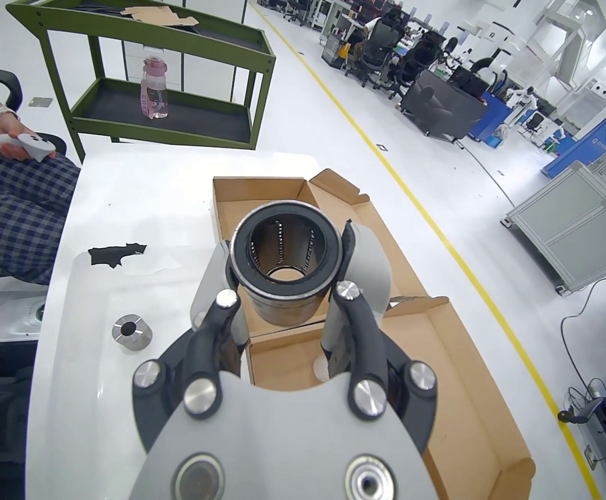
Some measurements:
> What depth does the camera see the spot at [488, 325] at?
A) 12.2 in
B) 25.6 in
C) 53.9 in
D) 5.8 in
C)
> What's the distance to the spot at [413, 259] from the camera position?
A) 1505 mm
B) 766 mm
A)
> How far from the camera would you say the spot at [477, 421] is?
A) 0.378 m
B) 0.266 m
A)
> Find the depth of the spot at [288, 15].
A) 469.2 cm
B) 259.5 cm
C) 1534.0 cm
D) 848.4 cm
A)
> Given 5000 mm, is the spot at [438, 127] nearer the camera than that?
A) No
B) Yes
B)
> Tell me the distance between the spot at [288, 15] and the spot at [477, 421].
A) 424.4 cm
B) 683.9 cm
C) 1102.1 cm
B)
